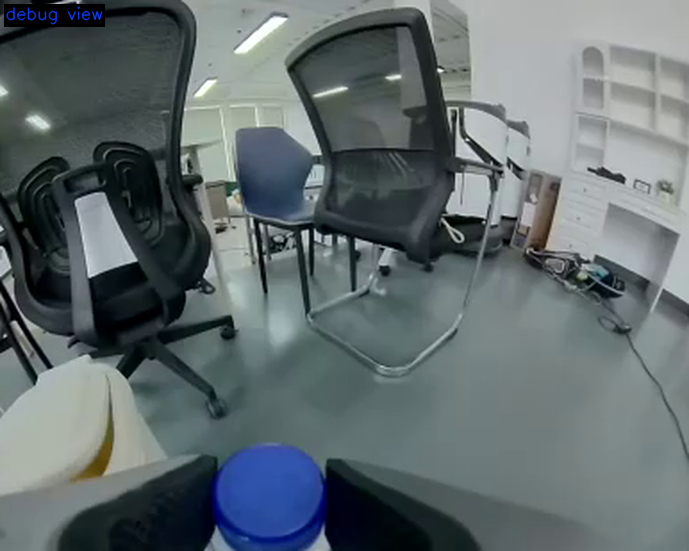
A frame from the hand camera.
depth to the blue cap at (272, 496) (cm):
7.4
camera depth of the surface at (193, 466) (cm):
7.1
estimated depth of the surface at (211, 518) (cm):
7.0
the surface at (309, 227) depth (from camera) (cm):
107.9
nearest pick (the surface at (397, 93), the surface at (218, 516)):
surface at (218, 516)
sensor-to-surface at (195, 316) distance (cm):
94.7
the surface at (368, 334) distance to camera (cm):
109.6
